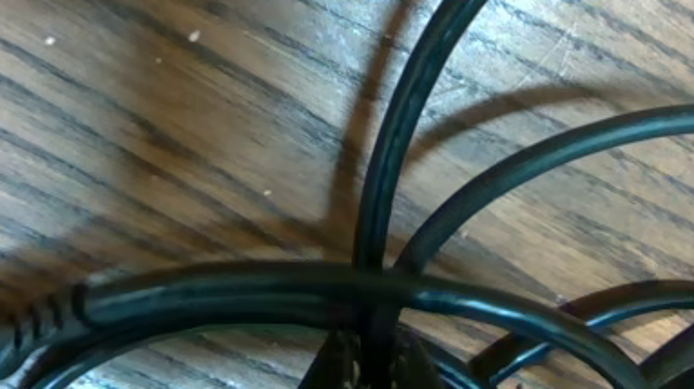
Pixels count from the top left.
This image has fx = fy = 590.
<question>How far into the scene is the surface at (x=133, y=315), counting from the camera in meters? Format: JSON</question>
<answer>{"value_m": 0.094}</answer>
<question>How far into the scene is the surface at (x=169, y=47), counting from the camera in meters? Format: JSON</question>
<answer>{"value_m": 0.086}</answer>
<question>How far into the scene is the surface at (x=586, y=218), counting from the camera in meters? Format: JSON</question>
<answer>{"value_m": 0.106}</answer>
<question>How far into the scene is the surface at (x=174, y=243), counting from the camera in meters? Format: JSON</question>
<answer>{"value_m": 0.094}</answer>
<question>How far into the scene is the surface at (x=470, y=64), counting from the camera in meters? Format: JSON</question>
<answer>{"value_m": 0.094}</answer>
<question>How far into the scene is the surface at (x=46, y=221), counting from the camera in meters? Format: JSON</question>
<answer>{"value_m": 0.090}</answer>
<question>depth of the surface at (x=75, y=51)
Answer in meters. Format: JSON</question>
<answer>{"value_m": 0.084}</answer>
